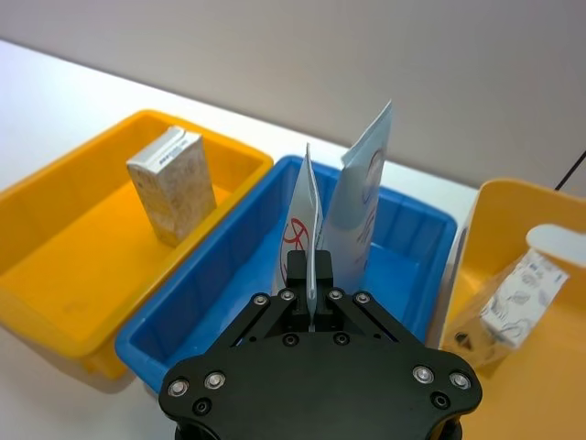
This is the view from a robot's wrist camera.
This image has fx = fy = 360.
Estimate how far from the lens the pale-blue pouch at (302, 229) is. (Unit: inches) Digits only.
7.1
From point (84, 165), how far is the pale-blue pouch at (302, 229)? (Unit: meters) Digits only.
0.297
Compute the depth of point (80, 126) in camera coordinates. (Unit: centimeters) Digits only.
51.0
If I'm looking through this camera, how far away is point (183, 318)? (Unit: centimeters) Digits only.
28.6
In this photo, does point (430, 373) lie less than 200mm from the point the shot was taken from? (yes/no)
yes
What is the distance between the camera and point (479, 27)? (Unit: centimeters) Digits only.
34.8
